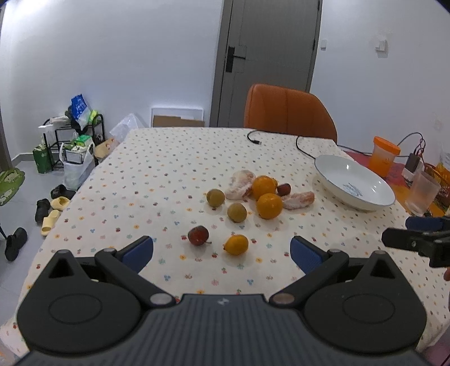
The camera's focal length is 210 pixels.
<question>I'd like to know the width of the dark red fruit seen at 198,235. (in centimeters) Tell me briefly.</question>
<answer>Around 2.5 cm across.</answer>
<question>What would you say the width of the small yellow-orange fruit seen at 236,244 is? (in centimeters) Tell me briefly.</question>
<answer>I'd estimate 3.0 cm.</answer>
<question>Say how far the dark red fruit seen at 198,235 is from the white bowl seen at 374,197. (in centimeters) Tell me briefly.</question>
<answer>My estimate is 40.7 cm.</answer>
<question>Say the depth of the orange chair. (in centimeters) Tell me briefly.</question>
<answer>Close to 81.7 cm.</answer>
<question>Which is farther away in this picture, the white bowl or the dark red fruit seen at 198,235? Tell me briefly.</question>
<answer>I'd go with the white bowl.</answer>
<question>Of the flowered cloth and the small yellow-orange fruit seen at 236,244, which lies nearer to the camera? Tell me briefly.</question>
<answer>The small yellow-orange fruit is the nearer one.</answer>
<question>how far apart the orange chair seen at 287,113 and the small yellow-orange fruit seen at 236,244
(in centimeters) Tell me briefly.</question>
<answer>About 74.0 cm, straight-line.</answer>
